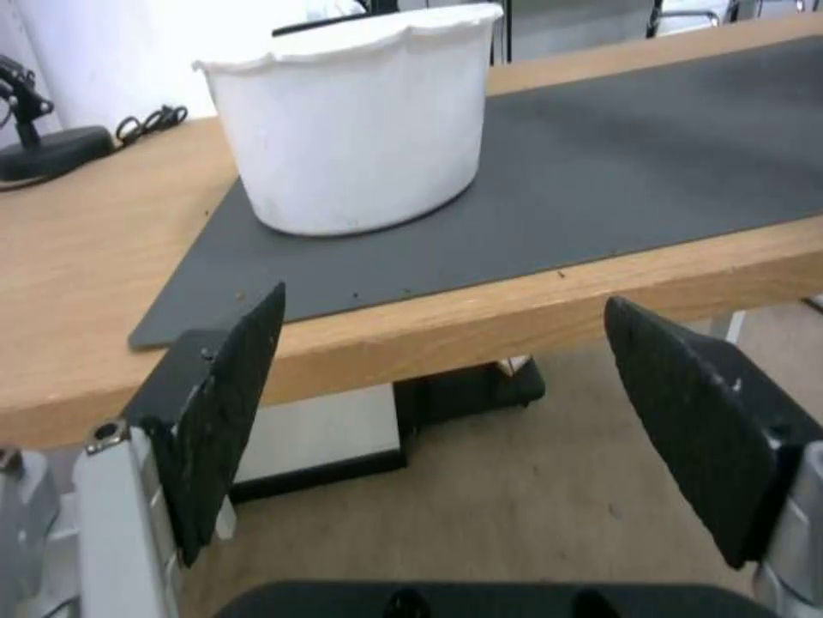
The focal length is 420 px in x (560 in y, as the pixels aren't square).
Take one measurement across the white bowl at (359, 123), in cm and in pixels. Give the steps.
Physical size ≈ 17.5 cm
Edges: (227, 138), (482, 110)
Apparent size = √((482 − 227)² + (138 − 110)²) = 257 px
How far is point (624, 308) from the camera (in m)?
0.112
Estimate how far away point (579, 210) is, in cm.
27.0
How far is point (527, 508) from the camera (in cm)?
102.3
